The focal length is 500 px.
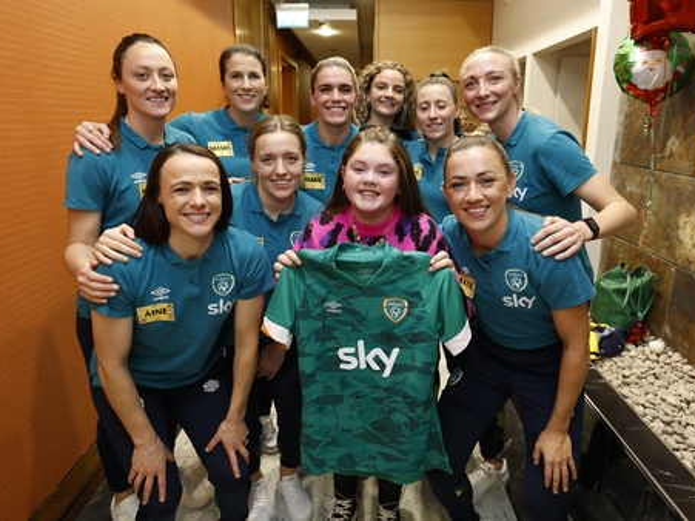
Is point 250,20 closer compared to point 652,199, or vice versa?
point 652,199

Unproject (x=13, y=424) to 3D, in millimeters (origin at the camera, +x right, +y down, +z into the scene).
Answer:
(-1258, 621, 1985)

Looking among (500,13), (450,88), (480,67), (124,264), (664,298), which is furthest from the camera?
(500,13)

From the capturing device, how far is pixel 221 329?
5.75 ft

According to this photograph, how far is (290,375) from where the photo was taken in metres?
1.90

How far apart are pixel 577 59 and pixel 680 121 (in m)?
2.37

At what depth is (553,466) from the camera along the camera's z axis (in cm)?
159

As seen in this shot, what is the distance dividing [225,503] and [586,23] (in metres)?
3.96

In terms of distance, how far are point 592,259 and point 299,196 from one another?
112 inches

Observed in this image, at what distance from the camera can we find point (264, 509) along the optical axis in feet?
6.74

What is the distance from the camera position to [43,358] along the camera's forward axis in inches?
85.2

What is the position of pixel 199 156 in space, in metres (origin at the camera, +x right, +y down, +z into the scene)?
(-0.45, -0.32, 1.56)

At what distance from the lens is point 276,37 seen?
7.84 metres

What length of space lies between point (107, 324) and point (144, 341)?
0.14 m

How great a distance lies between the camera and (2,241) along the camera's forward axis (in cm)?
193

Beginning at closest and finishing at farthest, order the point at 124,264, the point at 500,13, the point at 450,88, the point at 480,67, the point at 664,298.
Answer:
the point at 124,264 → the point at 480,67 → the point at 450,88 → the point at 664,298 → the point at 500,13

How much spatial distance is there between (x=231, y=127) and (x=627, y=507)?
2.45 metres

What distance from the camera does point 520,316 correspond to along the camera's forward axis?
1588 millimetres

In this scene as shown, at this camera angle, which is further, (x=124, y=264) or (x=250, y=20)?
(x=250, y=20)

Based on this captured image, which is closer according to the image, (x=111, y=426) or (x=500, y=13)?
(x=111, y=426)

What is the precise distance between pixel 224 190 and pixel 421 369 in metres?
0.84

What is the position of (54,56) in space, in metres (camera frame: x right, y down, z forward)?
(-1.22, -0.86, 2.19)

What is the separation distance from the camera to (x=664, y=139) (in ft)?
9.52
